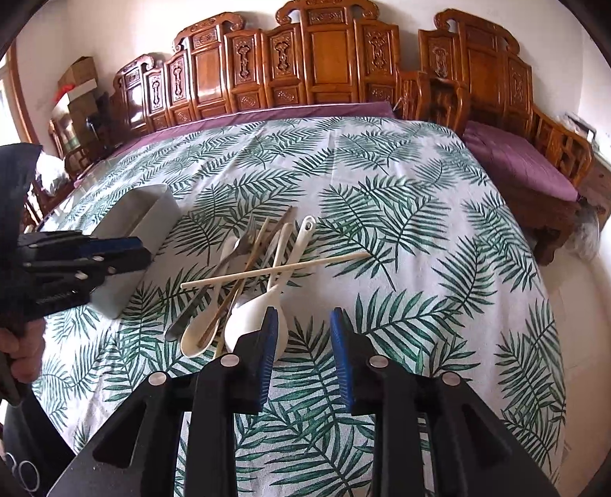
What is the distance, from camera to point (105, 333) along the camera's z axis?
207 millimetres

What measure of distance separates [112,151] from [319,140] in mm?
1754

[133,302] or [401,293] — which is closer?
[401,293]

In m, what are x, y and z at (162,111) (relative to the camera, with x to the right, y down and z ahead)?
(-0.957, -0.933, 1.223)

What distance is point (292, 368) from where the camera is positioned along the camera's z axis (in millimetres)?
179

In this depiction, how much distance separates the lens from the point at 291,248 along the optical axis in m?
0.267

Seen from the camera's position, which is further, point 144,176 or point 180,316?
point 144,176

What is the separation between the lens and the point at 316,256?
0.255 meters

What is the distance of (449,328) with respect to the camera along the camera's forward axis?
0.595 ft

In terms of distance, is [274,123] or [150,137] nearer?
[274,123]

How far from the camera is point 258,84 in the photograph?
1.056 meters

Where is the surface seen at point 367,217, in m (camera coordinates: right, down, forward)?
(0.076, -0.039, 0.289)

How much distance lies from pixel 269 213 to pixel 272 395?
22.2 centimetres

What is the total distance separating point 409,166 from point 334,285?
26.8cm

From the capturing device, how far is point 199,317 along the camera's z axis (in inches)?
8.20

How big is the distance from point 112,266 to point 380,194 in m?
0.315

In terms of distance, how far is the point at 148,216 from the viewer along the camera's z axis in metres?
0.266

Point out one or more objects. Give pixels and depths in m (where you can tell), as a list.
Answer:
- leafy tablecloth [423,235]: 0.260 m
- grey tray [137,231]
